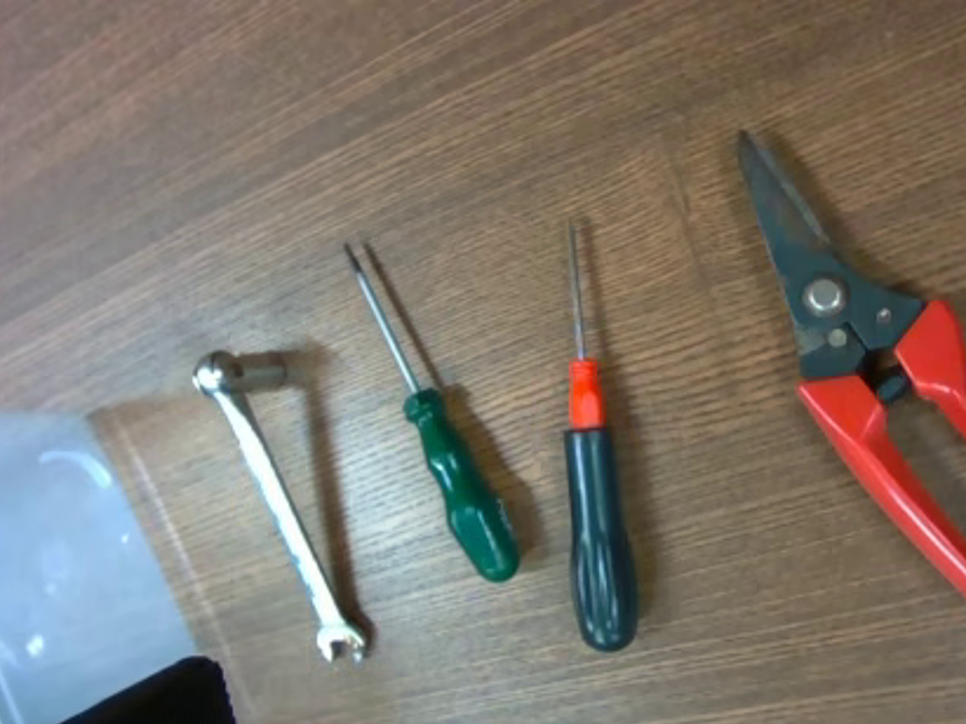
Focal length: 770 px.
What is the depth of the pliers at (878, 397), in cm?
22.3
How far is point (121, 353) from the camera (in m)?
0.325
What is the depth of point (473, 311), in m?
0.281
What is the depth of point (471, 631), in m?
0.287
